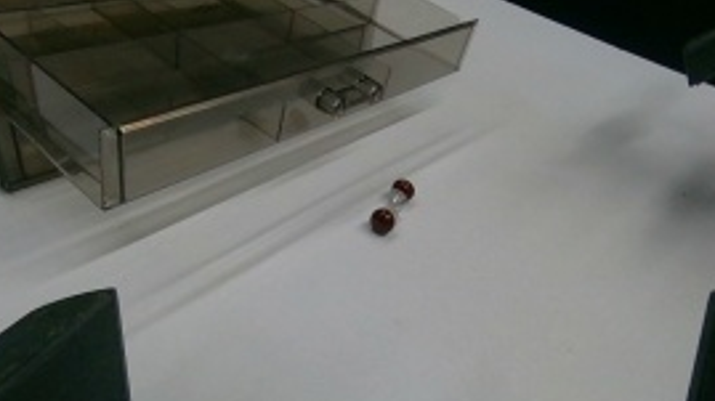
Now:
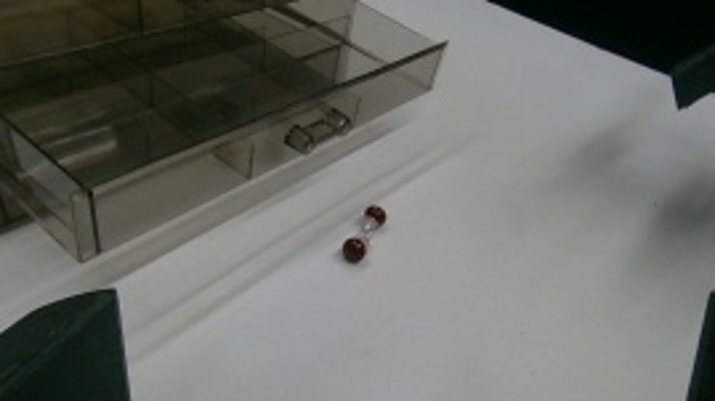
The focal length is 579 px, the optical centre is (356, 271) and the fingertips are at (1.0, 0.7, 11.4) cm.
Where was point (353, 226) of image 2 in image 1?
[380, 200]
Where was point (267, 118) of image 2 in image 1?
[299, 75]
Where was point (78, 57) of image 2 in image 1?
[99, 12]
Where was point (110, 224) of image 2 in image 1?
[136, 175]
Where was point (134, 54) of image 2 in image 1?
[159, 13]
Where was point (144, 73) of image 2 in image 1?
[170, 31]
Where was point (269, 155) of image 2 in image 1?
[299, 118]
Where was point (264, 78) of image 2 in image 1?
[290, 50]
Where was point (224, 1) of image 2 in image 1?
out of view
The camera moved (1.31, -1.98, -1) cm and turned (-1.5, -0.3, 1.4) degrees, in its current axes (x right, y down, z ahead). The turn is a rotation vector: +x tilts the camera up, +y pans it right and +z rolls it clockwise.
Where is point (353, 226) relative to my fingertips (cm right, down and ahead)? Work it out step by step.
Same point in image 1: (380, 200)
Lens distortion: small
Without the rotation = (380, 200) rotated by (1.5, 0.3, -1.4) degrees = (381, 184)
Parallax in y = 184 - 226 = -42 px
Pixels from centre = 184 - 271 = -87 px
Depth = (focal length × move down - pixels from centre × move ahead) / parallax = (579 × (-1.98) - (-87) × (-1)) / (-42) = (-1146.42 - 87) / (-42) = -1233.42 / (-42) = 29.4 cm
Right of the camera = (x - centre x) × depth / focal length = (353 - 356) × 29.4 / 579 = -0.2 cm
Down from the camera = (y - centre y) × depth / focal length = (226 - 271) × 29.4 / 579 = -2.3 cm
Offset = (right, down, depth) - fingertips = (-0.2, -2.3, 29.4) - (1.0, 0.7, 11.4) = (-1.2, -3.0, 18.0) cm
Between the fingers? no
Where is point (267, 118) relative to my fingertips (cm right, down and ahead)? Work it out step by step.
Same point in image 1: (299, 75)
Lens distortion: small
Without the rotation = (299, 75) rotated by (1.5, 0.3, -1.4) degrees = (297, 59)
Parallax in y = 59 - 118 = -59 px
Pixels from centre = 59 - 271 = -212 px
Depth = (focal length × move down - pixels from centre × move ahead) / parallax = (579 × (-1.98) - (-212) × (-1)) / (-59) = (-1146.42 - 212) / (-59) = -1358.42 / (-59) = 23.0 cm
Right of the camera = (x - centre x) × depth / focal length = (267 - 356) × 23.0 / 579 = -3.5 cm
Down from the camera = (y - centre y) × depth / focal length = (118 - 271) × 23.0 / 579 = -6.1 cm
Offset = (right, down, depth) - fingertips = (-3.5, -6.1, 23.0) - (1.0, 0.7, 11.4) = (-4.5, -6.8, 11.6) cm
Between the fingers? no
